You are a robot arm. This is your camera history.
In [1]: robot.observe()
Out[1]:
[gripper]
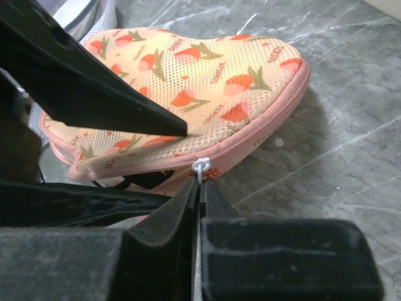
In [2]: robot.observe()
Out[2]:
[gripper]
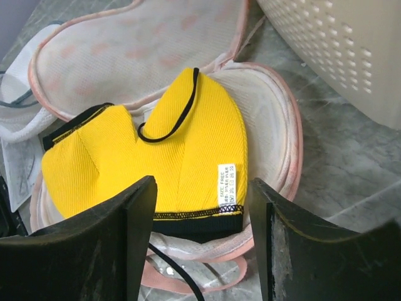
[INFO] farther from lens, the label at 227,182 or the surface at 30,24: The surface at 30,24.
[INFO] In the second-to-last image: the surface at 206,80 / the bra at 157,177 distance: 7.8 cm.
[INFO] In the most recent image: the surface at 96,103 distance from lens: 34.7 cm.
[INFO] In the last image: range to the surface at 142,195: 12.0 cm.
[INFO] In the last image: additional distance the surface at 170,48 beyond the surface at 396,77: 21.3 cm.
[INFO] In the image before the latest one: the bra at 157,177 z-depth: 15.4 cm.
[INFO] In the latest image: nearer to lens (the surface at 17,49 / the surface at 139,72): The surface at 139,72.
